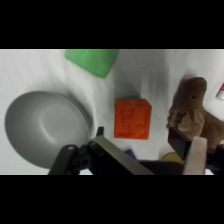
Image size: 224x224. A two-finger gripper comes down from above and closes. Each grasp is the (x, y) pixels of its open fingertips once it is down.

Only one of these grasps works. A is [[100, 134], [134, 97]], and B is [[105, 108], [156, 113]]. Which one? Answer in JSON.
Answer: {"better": "B", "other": "slips"}

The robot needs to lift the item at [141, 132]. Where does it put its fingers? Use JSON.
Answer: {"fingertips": [[108, 116], [152, 117]]}

